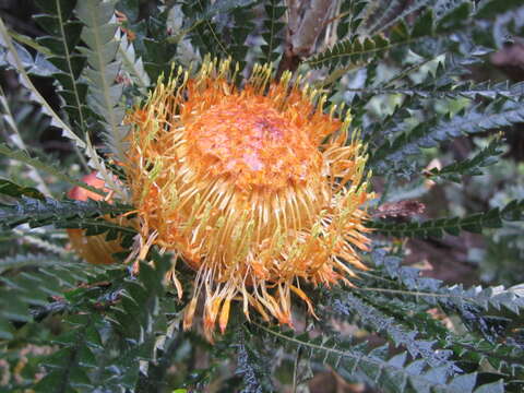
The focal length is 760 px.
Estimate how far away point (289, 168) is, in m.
0.224
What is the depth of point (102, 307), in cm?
20.8
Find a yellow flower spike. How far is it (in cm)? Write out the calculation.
Location: (247, 188)
Opposite edges: (177, 70), (312, 312)
Size in the image = √((312 - 177)² + (312 - 70)²) = 277 px
Actual size ≈ 8.2 cm
Distance = focal length · actual size / size in the image = 760 · 8.2 / 277 = 22.5 cm
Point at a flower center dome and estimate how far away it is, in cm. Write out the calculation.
Location: (251, 144)
Opposite edges: (186, 127), (320, 163)
Size in the image = √((320 - 186)² + (163 - 127)²) = 139 px
Actual size ≈ 4.1 cm
Distance = focal length · actual size / size in the image = 760 · 4.1 / 139 = 22.4 cm
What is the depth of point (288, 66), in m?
0.255
